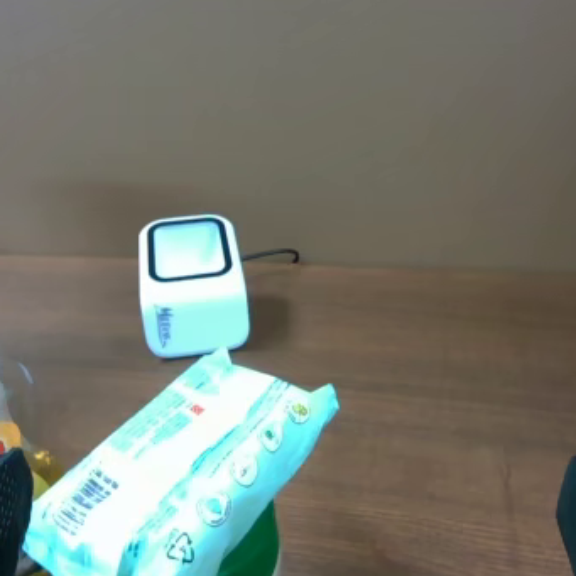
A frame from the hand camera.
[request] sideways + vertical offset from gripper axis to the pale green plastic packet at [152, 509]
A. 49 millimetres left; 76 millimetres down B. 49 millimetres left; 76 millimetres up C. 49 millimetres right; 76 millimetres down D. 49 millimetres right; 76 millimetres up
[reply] A. 49 millimetres left; 76 millimetres down
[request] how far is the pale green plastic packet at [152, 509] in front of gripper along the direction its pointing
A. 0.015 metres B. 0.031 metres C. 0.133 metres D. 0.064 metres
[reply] D. 0.064 metres
